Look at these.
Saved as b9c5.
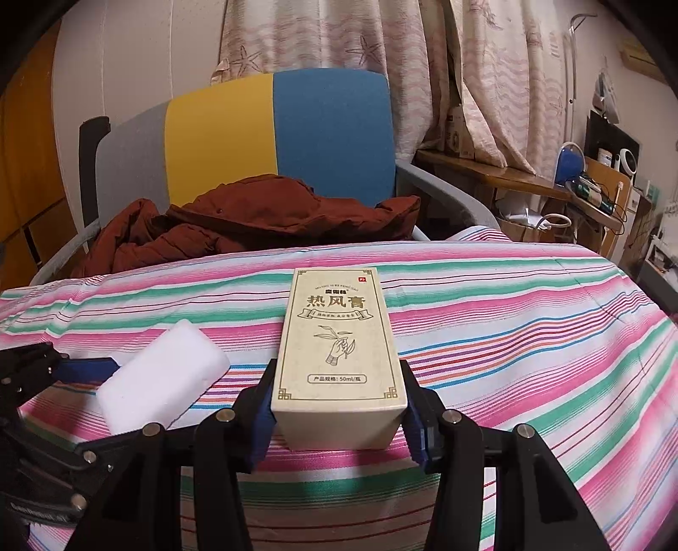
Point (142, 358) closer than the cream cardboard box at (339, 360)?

No.

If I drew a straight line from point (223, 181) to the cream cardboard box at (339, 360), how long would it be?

Approximately 31.0 inches.

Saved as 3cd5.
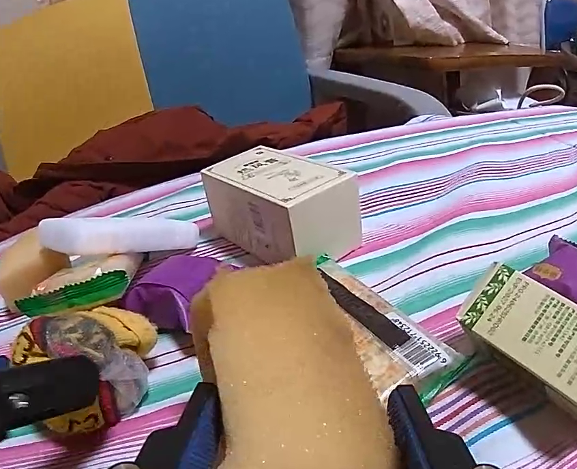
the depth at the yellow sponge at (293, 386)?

Approximately 4.4 inches.

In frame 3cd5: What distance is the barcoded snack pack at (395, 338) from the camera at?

Approximately 6.2 inches.

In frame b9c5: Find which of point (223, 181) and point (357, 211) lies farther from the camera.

Point (223, 181).

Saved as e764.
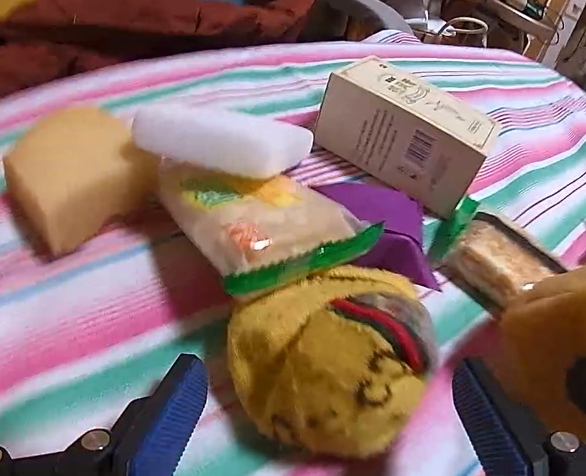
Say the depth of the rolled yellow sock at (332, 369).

Approximately 3.7 inches.

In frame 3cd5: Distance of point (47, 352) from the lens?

Approximately 5.4 inches.

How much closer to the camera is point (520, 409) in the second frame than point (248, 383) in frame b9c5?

0.8 inches.

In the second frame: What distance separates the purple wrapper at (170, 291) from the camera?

Approximately 7.7 inches.

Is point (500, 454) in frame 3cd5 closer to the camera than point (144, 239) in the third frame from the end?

Yes.

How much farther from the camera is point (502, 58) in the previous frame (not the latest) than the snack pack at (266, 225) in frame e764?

30.1 inches.

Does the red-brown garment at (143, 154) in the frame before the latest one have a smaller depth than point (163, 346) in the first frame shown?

No.

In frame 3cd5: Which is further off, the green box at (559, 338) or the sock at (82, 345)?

The sock.

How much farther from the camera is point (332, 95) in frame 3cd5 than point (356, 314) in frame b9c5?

30.7 inches.

